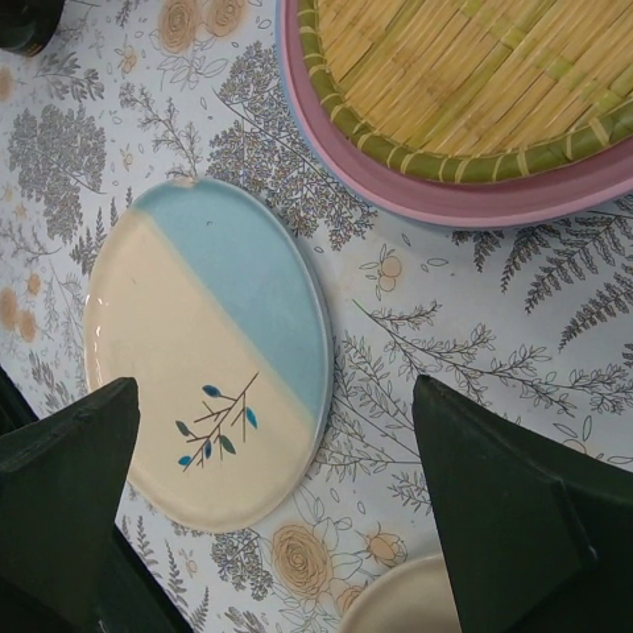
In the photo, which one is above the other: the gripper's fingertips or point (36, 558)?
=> the gripper's fingertips
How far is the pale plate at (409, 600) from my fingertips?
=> 0.139 m
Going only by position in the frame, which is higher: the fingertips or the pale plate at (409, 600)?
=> the fingertips
